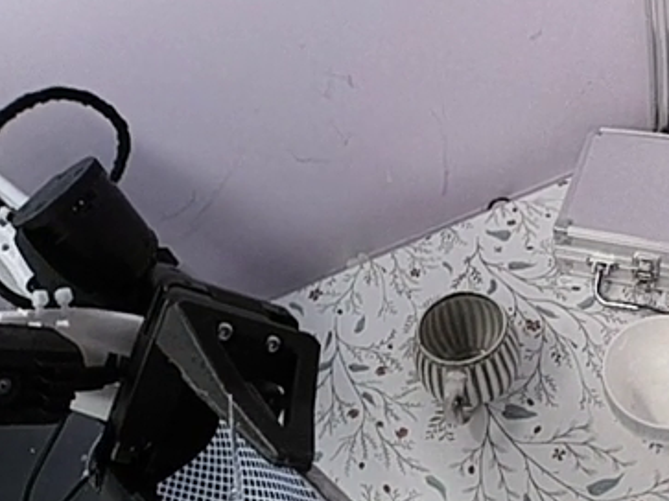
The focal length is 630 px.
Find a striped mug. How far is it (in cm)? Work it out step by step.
Location: (465, 319)
Edge pixels: (422, 382), (508, 319)
Apparent size = sqrt((508 - 422)^2 + (382 - 319)^2) = 107 px
Physical size ≈ 9.6 cm
Depth = focal length * physical size / apparent size = 630 * 9.6 / 107 = 56.5 cm
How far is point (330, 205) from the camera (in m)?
0.783
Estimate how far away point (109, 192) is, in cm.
30.5
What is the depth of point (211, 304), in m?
0.240
